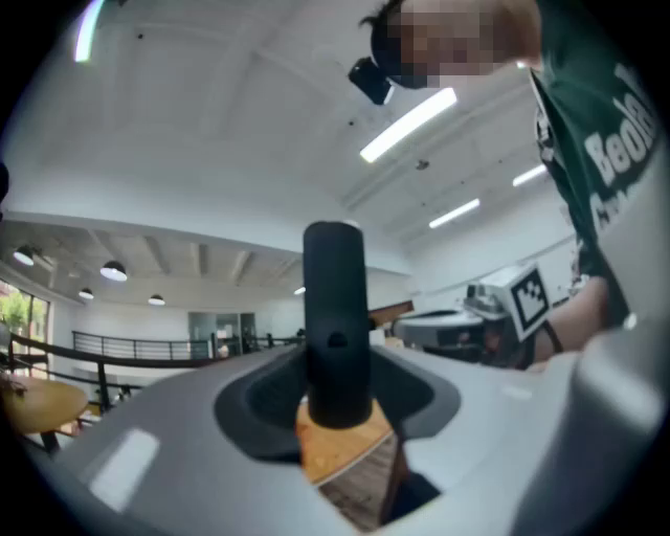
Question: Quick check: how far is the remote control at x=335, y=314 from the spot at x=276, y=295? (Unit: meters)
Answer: 7.817 m

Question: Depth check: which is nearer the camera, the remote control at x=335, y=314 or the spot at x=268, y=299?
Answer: the remote control at x=335, y=314

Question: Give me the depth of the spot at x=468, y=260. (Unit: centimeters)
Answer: 375.0 cm

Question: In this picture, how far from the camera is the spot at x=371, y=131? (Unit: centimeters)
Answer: 192.3 cm

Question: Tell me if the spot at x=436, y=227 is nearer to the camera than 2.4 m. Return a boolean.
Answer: false

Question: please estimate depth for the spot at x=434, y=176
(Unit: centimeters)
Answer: 269.7 cm

